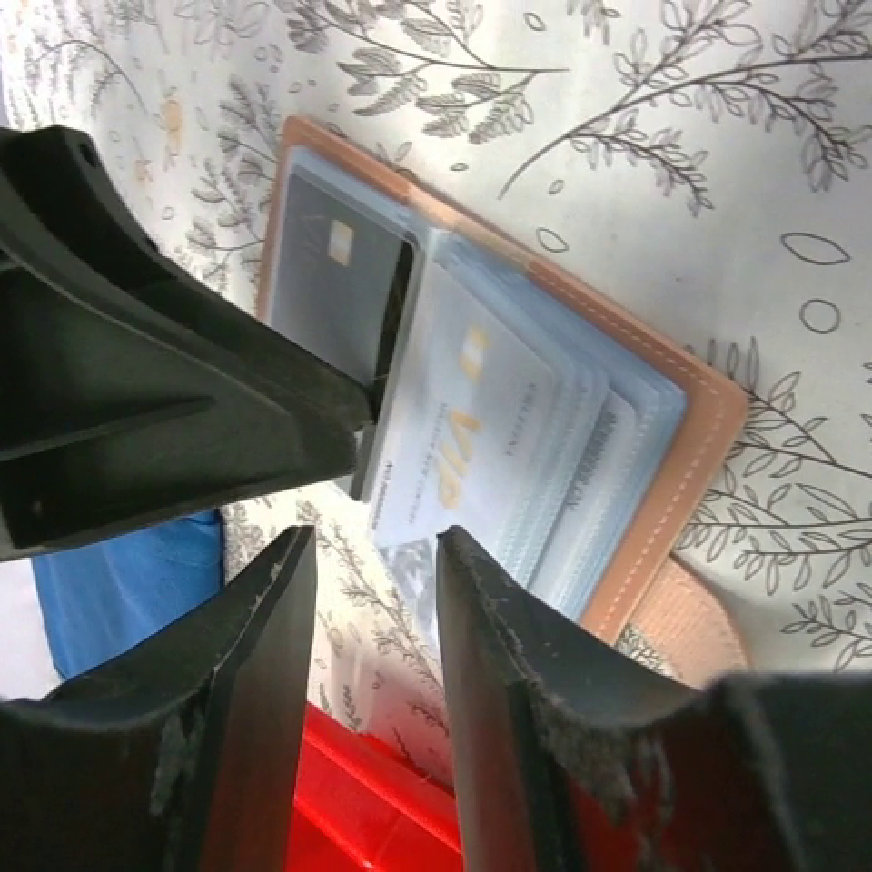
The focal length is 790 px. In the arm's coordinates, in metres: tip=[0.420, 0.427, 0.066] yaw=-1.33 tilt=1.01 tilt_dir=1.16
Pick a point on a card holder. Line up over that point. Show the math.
Card holder: at (411, 209)
Going straight down, the gripper lands at: (528, 487)
Gap right in the image ≈ -0.049 m
Gap up in the image ≈ 0.057 m
Image right, in the arm's axes = (cos(yaw), sin(yaw)) = (cos(-1.33), sin(-1.33)) = (0.238, -0.971)
Image up, in the arm's axes = (-sin(yaw), cos(yaw)) = (0.971, 0.238)
Move = gap right × image right + gap up × image up = -0.049 × (0.238, -0.971) + 0.057 × (0.971, 0.238) = (0.044, 0.061) m
Goal = tip + move = (0.420, 0.427) + (0.044, 0.061) = (0.464, 0.488) m
Distance to move = √(0.044² + 0.061²) = 0.075 m
Lined up to begin with (within 0.02 m)? 0.075 ≥ 0.02, so no
